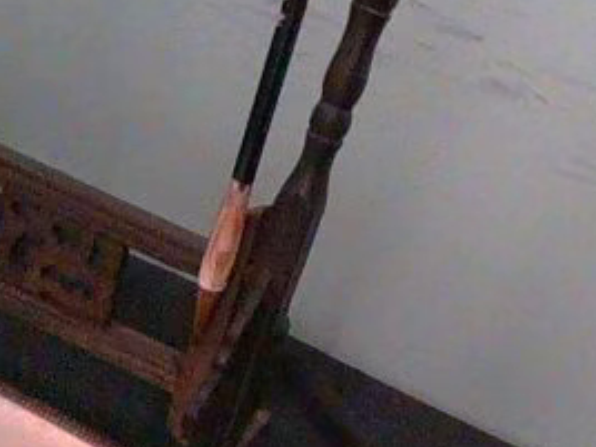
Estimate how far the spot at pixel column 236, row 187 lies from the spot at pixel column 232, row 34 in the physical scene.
around 19.2 centimetres
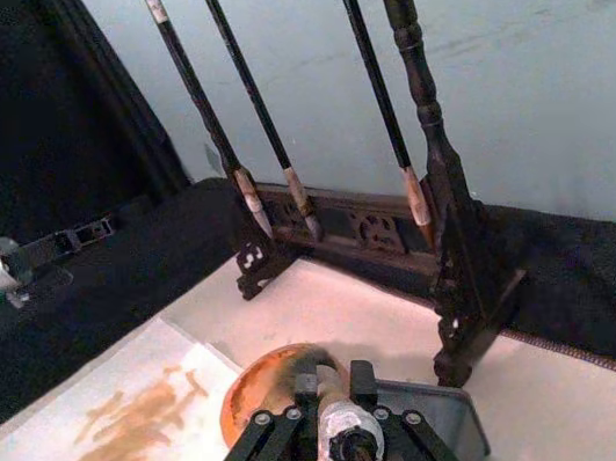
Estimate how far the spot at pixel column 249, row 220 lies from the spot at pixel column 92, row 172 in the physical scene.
around 73.8 centimetres
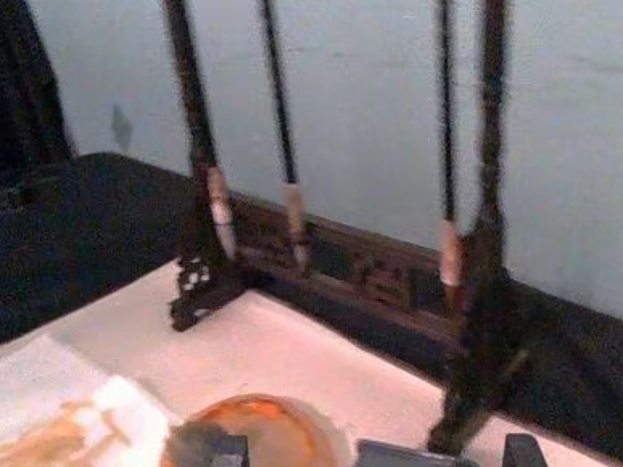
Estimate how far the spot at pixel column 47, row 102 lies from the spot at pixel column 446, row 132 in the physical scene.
around 95.6 centimetres
